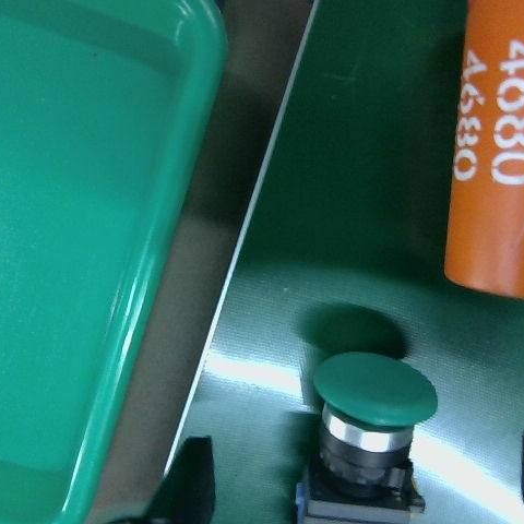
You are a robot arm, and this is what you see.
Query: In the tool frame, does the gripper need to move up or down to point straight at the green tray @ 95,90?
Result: up
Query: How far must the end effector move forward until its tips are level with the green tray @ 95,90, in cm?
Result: 6.9
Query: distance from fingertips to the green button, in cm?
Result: 2.3
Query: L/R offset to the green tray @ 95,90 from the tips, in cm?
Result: 11.0 left
